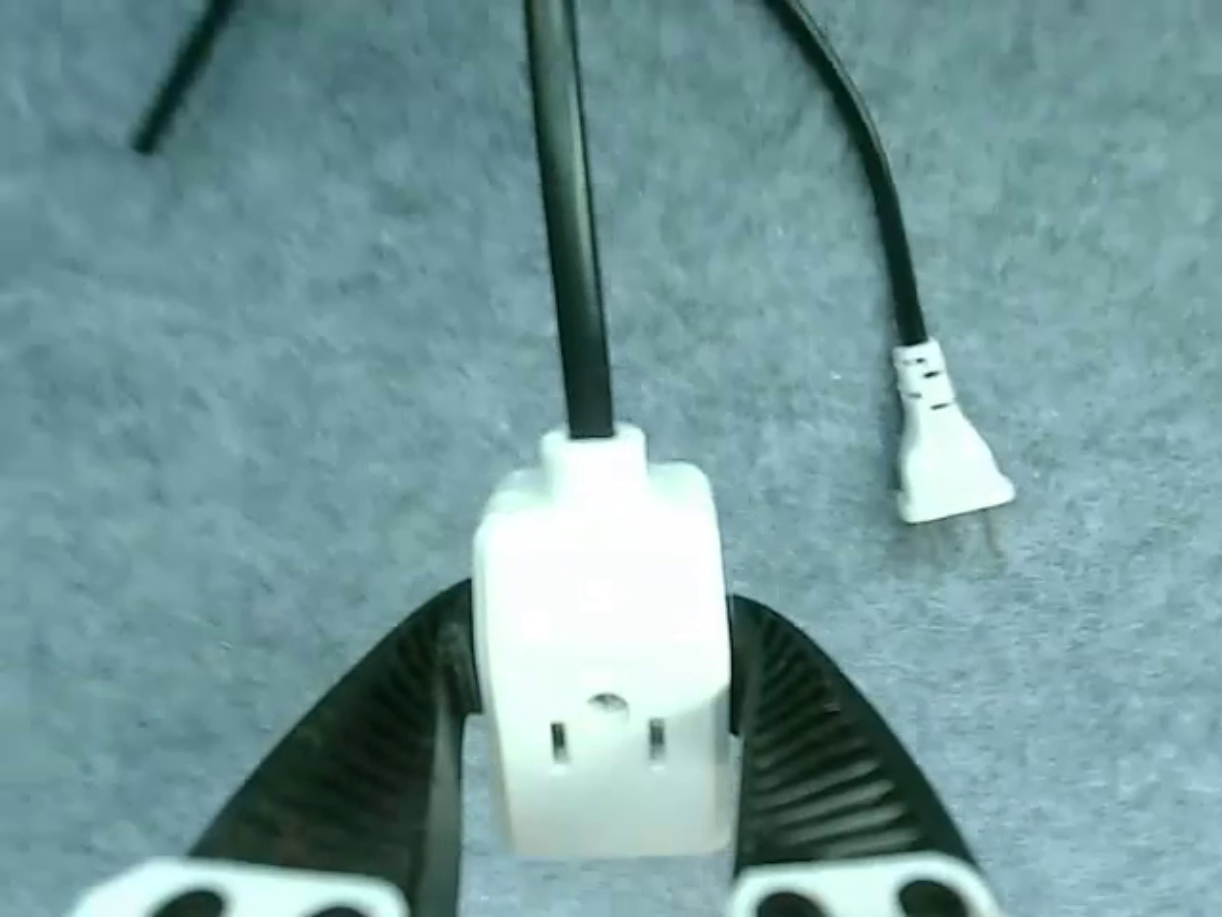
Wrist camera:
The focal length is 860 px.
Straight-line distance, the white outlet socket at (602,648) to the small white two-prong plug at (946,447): 115 mm.
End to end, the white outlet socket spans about 58 mm.
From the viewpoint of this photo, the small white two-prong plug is 194 mm away.
